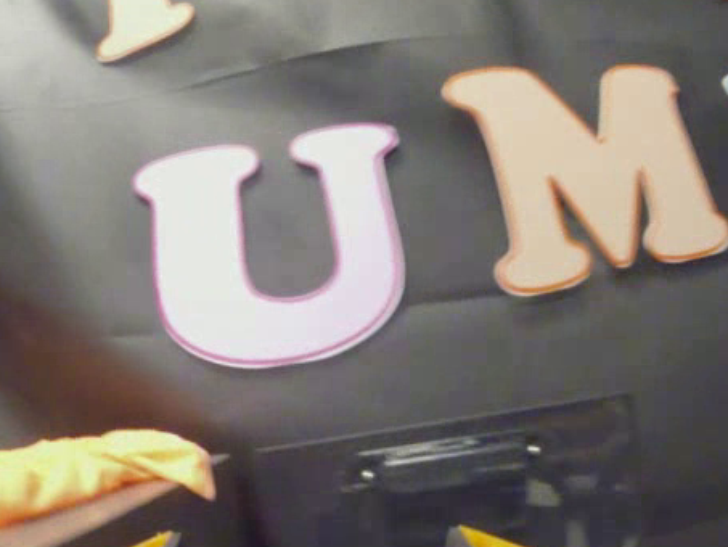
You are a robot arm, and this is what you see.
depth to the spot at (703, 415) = 0.544 meters
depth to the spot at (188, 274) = 0.616 meters
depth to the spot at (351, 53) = 0.674 meters
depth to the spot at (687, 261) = 0.580 meters
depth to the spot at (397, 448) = 0.454 meters
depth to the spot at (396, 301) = 0.592 meters
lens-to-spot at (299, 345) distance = 0.584 meters
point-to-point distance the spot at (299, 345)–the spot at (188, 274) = 0.171 meters
